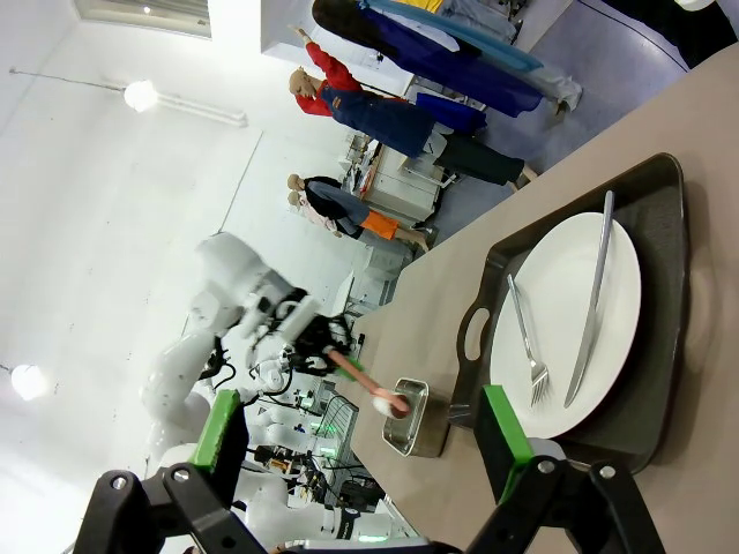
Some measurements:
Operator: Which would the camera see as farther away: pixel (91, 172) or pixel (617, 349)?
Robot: pixel (91, 172)
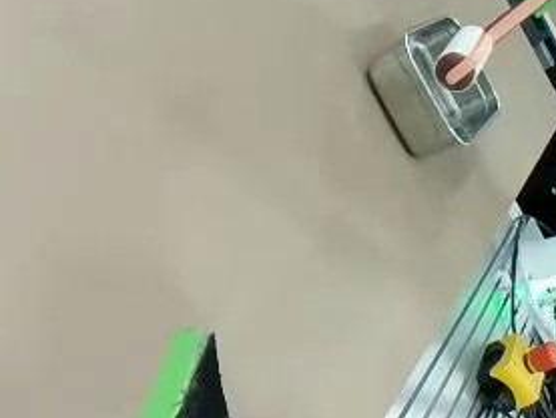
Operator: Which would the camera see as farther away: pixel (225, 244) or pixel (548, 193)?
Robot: pixel (548, 193)
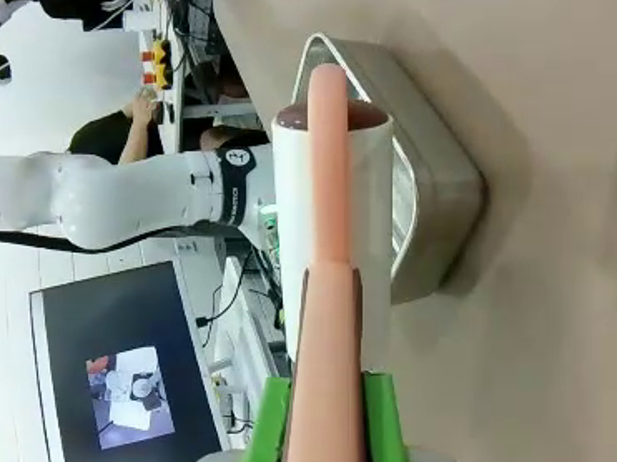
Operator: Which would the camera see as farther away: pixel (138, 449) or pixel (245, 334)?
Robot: pixel (245, 334)
